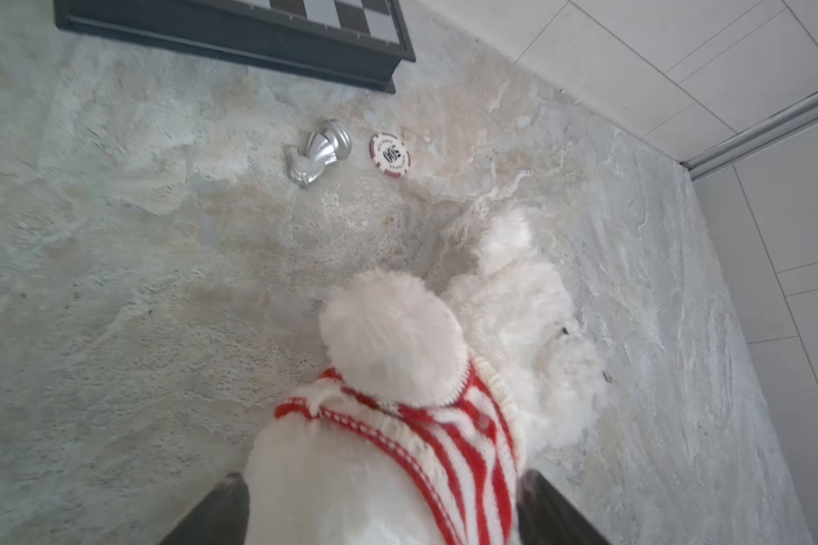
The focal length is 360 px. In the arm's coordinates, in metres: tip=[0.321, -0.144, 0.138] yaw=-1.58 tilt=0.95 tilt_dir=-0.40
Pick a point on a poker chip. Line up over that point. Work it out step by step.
Poker chip: at (390, 154)
Spot straight below the gripper: (262, 467)
Gap right in the image ≈ 0.080 m
Gap up in the image ≈ 0.231 m
Image right, in the arm's axes = (cos(yaw), sin(yaw)) = (cos(-1.58), sin(-1.58)) = (-0.009, -1.000)
Image up, in the arm's axes = (-sin(yaw), cos(yaw)) = (1.000, -0.009)
Move = gap right × image right + gap up × image up = 0.080 × (-0.009, -1.000) + 0.231 × (1.000, -0.009) = (0.230, -0.082) m
New position = tip + move = (0.321, -0.144) + (0.230, -0.082) = (0.551, -0.226) m
Length of the move = √(0.230² + (-0.082)²) = 0.244 m
Lined up already (within 0.02 m)? 0.244 ≥ 0.02, so no
